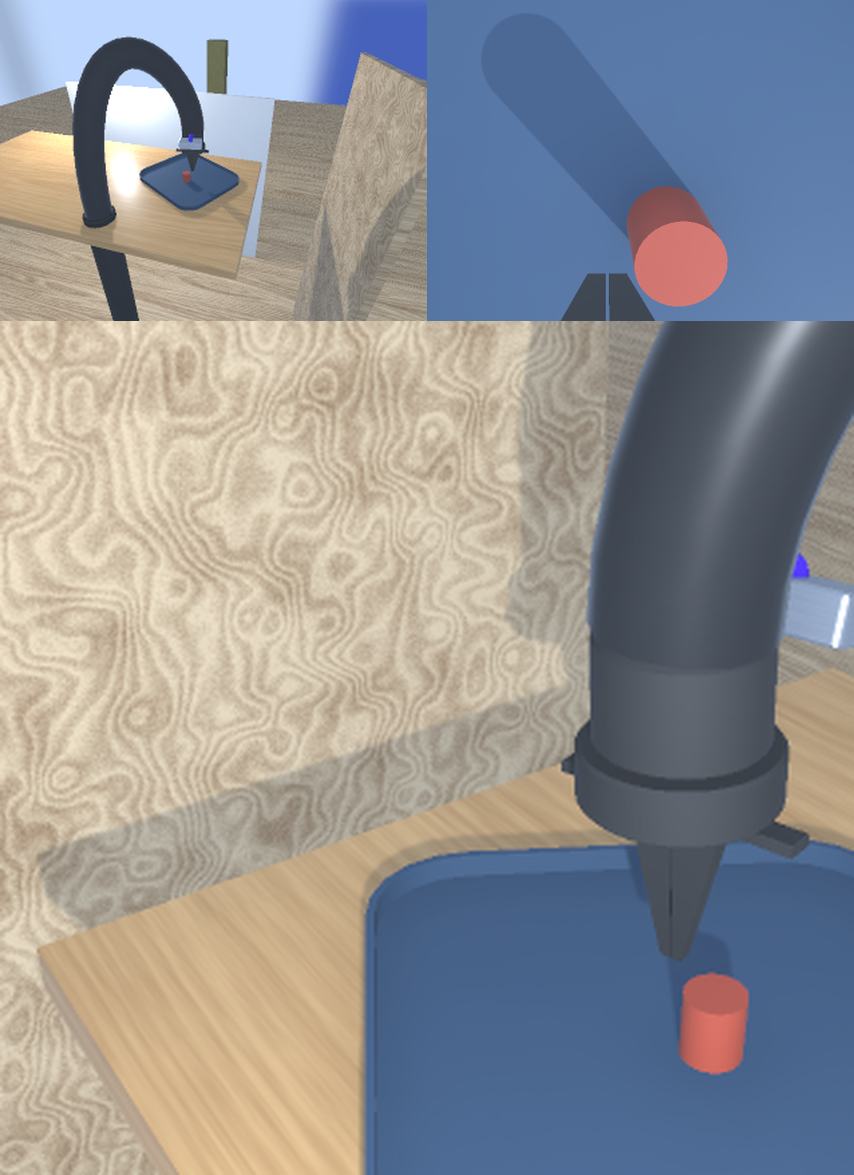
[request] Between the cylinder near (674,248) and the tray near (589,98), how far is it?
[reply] 5.6 centimetres.
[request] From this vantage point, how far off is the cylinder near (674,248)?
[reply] 14.9 centimetres.
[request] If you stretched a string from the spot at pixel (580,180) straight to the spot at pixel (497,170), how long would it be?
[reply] 2.8 centimetres.
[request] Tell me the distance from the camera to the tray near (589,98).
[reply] 16.7 centimetres.
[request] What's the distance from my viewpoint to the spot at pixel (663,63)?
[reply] 16.7 centimetres.
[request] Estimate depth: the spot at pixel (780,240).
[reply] 18.8 centimetres.
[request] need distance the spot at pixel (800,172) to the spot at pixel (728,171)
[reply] 2.5 centimetres.
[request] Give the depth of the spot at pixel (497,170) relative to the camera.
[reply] 17.0 centimetres.
